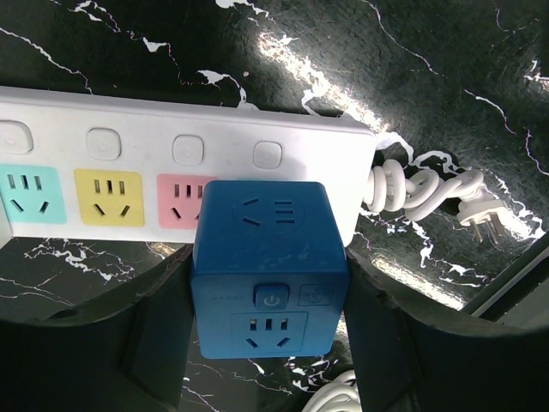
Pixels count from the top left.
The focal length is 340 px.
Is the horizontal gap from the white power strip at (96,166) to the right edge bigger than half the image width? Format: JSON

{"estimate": "yes"}

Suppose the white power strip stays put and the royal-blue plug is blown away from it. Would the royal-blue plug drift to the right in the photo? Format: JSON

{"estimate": "yes"}

